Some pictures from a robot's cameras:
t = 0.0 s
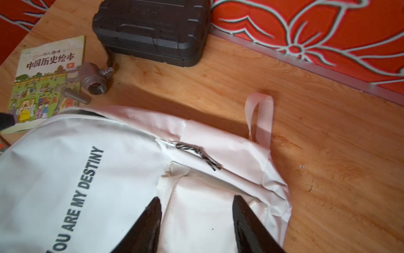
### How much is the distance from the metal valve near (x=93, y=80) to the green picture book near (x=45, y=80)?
0.182 m.

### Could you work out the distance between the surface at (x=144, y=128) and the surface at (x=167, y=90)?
0.112 m.

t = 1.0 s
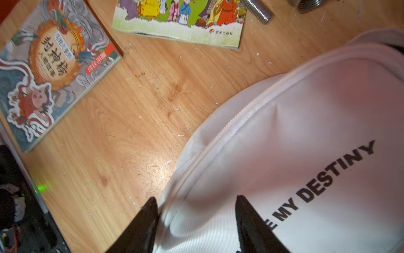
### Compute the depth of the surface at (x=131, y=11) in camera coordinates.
0.211 m.

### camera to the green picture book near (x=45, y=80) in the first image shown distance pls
0.365 m.

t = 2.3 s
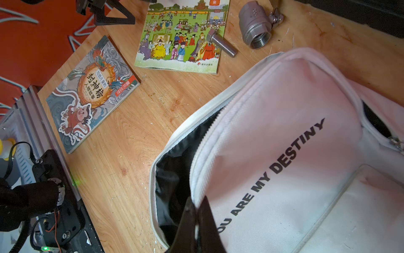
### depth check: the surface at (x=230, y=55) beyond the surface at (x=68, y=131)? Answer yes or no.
No.

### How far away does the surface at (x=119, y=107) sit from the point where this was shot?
0.326 m.

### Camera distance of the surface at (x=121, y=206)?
0.286 m.

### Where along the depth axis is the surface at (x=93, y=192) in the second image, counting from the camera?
0.224 m.

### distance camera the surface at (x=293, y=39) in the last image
0.252 m.

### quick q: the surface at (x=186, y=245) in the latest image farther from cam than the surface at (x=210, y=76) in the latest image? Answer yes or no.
No.

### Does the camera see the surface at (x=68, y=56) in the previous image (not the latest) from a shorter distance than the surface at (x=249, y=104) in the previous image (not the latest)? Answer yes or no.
No.

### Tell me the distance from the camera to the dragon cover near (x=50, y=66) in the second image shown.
0.242 m.

